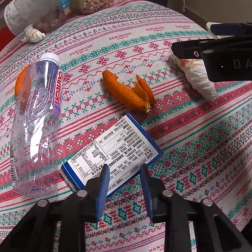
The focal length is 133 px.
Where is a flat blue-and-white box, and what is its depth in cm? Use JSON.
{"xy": [112, 156], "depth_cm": 12.6}
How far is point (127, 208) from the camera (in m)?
0.13
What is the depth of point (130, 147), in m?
0.13
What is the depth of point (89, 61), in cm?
17.2
